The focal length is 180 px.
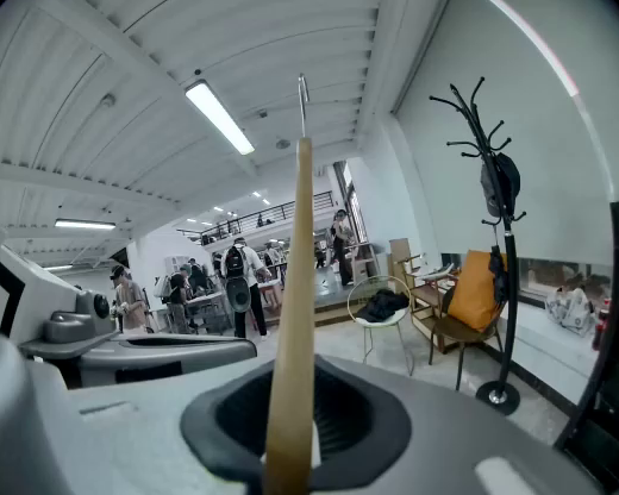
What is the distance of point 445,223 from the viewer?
1645 mm

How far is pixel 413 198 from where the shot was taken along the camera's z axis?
6.378ft

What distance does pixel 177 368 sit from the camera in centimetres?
7.5

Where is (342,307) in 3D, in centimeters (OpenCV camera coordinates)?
(56.4, 101.6, 292.2)

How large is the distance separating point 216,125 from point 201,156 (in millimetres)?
1078

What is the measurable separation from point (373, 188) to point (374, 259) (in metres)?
1.29

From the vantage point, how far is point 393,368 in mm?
1278

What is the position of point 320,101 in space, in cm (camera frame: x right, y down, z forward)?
(15.9, -186.5, 198.5)

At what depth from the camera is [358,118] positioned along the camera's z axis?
242.8 centimetres

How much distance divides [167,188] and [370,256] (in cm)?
405.2

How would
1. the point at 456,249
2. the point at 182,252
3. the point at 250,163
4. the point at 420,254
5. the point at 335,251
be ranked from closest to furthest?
the point at 456,249 → the point at 420,254 → the point at 250,163 → the point at 335,251 → the point at 182,252

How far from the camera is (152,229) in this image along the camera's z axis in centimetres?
337.1

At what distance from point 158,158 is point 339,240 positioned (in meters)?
3.39

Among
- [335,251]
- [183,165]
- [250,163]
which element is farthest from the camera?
[335,251]

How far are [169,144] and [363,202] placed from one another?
3.61 m

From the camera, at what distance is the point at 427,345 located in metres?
1.41

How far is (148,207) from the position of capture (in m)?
2.86

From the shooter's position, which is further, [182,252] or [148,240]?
[182,252]

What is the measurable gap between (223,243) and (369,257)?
374.2cm

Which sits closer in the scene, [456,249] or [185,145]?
[456,249]

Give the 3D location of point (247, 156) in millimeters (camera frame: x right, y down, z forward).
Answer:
(-1015, -1525, 2744)

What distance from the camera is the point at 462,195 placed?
1.31 meters

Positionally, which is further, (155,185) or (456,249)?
(155,185)
